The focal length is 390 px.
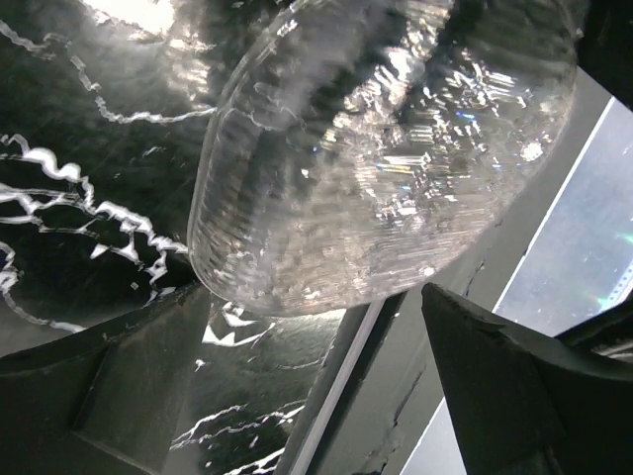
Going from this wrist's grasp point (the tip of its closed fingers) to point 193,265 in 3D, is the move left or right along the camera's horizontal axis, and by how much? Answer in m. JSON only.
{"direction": "left", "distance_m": 0.044}

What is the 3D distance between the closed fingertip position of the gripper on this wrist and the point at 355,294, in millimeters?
30

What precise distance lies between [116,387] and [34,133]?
0.229ft

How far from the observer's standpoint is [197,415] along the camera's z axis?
182 millimetres

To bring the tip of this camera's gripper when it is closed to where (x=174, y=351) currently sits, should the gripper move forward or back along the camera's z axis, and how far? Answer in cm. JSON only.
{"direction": "back", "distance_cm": 2.9}

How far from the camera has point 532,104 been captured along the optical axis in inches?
5.36

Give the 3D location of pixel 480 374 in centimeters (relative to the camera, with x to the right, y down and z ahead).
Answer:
(4.2, 3.5, 10.0)

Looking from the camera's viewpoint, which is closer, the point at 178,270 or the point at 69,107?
the point at 69,107

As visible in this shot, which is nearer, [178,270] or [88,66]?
[88,66]

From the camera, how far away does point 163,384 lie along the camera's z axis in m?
0.112

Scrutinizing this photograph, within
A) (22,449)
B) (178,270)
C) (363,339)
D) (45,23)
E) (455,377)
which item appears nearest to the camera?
(22,449)

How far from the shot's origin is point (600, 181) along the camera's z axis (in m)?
0.325

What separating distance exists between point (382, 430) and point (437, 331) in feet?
0.663

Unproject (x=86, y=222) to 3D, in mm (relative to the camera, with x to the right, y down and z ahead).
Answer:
(-71, -6, 118)

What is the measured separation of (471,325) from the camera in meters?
0.105

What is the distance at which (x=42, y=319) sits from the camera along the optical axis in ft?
0.402

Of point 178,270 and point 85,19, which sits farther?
point 178,270

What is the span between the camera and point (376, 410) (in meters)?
0.279

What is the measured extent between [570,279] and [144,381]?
1.386 feet

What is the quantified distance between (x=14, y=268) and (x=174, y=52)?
0.079m

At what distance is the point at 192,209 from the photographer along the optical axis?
0.135m

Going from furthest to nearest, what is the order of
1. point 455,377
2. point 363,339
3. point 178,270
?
point 363,339
point 178,270
point 455,377

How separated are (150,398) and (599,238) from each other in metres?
0.441

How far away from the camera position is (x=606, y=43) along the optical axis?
122mm

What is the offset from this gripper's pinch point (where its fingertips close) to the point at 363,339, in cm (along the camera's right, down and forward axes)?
(3.1, 4.5, 10.0)

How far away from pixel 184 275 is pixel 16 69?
79 mm

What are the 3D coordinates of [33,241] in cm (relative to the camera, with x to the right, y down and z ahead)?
(-8.3, 0.0, 11.2)
